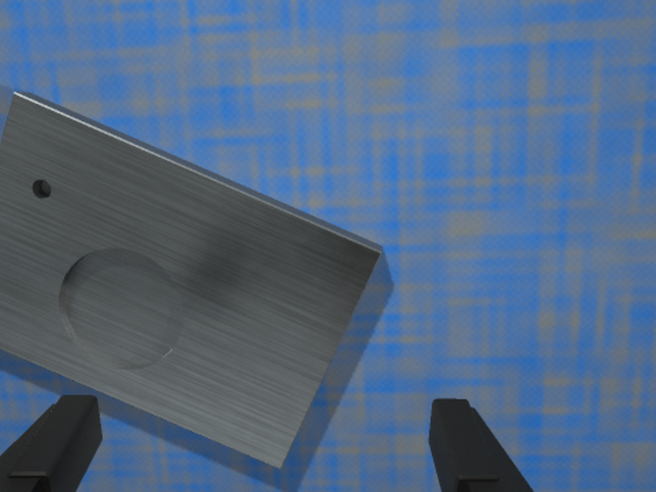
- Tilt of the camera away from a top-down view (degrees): 14
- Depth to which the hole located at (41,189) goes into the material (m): 0.005
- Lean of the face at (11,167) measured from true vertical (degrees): 90
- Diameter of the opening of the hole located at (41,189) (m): 0.006
